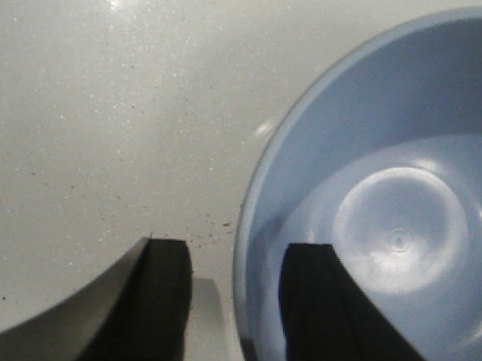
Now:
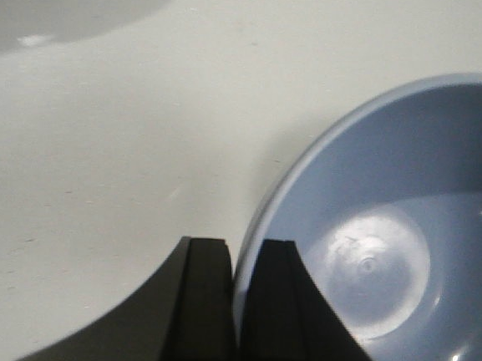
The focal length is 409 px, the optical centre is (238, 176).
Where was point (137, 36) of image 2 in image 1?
out of view
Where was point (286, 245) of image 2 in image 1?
on the gripper
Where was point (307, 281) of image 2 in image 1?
on the gripper
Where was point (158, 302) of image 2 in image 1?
on the gripper
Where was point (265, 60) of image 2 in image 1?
out of view
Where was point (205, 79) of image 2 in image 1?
out of view
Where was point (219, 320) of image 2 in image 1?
on the gripper
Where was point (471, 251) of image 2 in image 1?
out of view
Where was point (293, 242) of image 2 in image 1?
on the gripper
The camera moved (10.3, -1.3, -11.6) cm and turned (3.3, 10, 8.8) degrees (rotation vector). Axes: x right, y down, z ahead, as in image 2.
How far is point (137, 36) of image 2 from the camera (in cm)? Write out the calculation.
Match in image 1: out of view, so can't triangulate
Depth ≈ 29.7 cm
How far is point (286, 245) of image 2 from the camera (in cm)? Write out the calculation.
Match in image 1: it moves with the camera, so can't triangulate
Depth ≈ 11.3 cm
